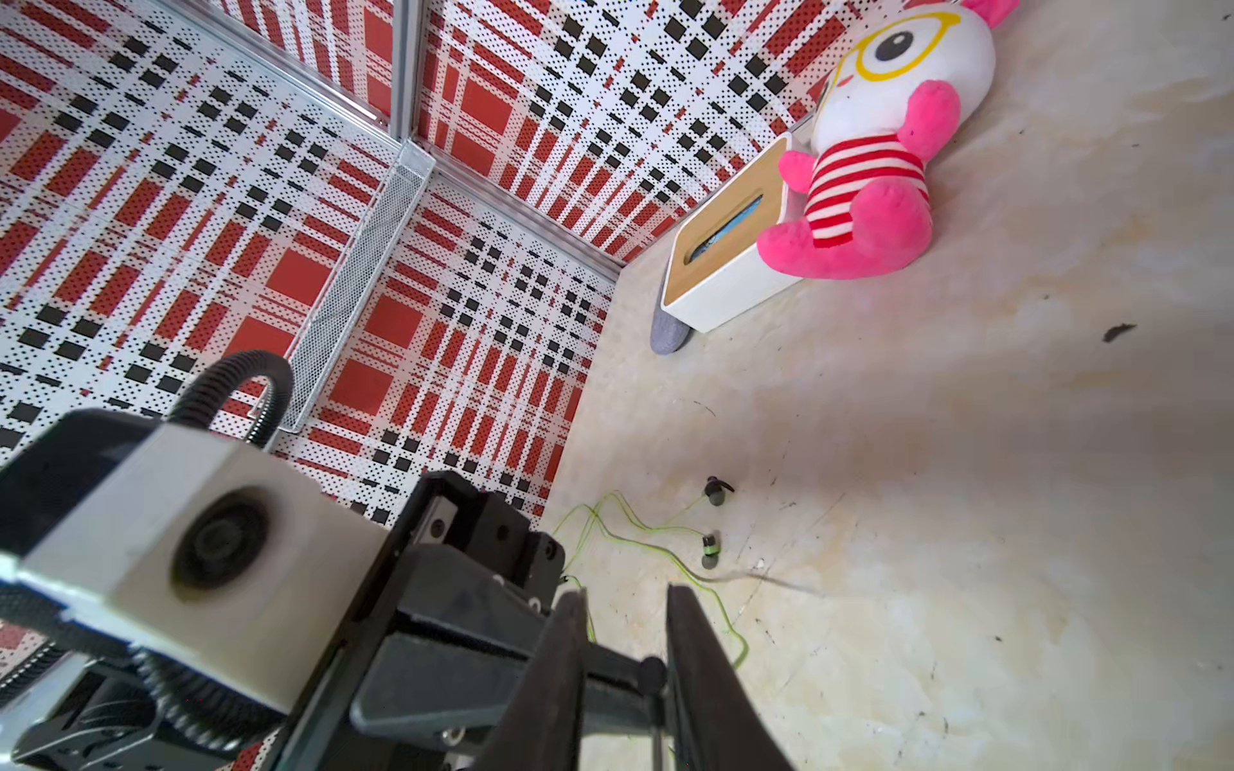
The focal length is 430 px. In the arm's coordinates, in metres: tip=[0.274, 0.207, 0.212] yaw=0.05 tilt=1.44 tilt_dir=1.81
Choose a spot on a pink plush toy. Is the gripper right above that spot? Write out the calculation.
Pink plush toy: pixel (910, 84)
Where the gripper would land: (1063, 764)
Offset right in the picture ~ 0.151 m (as if seen from straight overhead; perspective puts the point's pixel left of the landing spot)
Offset up in the picture ~ 0.291 m
Picture right, in the arm's axes = (cos(yaw), sin(yaw)) = (cos(0.05), sin(0.05)) = (0.999, 0.050)
Picture up, in the arm's axes = (-sin(yaw), cos(yaw)) = (-0.050, 0.999)
Move = offset right * picture right + offset up * picture up = 0.151 * (0.999, 0.050) + 0.291 * (-0.050, 0.999) = (0.136, 0.298) m
Target = tip + move = (0.274, 0.207) + (0.136, 0.298) = (0.410, 0.505) m
Distance to move = sqrt(0.136**2 + 0.298**2) = 0.328 m
Lined up (within 0.02 m)? 0.328 >= 0.02, so no
